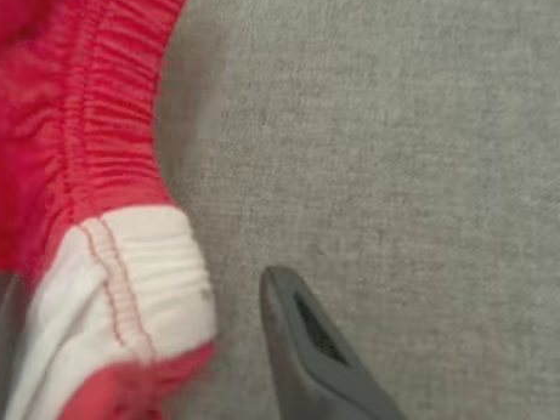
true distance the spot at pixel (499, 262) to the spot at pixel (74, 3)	10 cm.
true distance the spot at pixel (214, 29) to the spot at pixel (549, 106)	8 cm.
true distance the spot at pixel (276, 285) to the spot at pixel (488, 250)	4 cm.
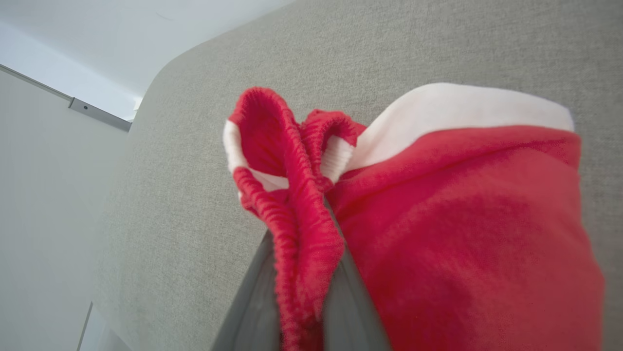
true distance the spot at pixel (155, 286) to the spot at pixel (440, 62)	36 cm.
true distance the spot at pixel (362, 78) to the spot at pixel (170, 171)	28 cm.
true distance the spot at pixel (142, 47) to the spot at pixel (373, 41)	74 cm.
